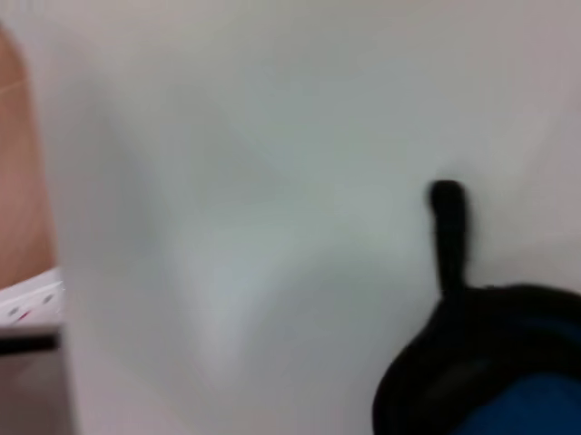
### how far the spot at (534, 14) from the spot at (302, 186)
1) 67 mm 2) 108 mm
2) 108 mm

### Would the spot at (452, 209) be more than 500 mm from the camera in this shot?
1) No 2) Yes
1) No

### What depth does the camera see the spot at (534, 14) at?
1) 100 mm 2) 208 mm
2) 208 mm

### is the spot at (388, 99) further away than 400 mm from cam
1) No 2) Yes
1) No

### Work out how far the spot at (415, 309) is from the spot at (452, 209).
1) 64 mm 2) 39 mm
2) 39 mm

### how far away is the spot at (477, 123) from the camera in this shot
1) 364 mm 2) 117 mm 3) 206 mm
3) 206 mm

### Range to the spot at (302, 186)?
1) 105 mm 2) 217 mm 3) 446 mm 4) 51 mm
2) 217 mm

